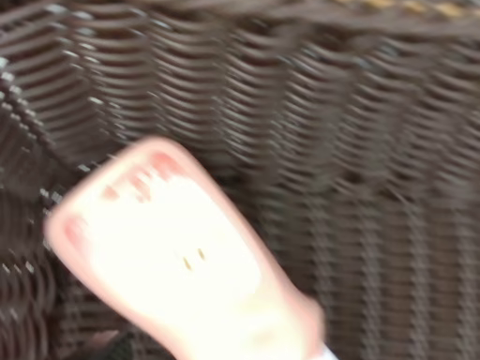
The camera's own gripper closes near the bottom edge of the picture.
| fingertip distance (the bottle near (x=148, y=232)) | 8.3 cm |
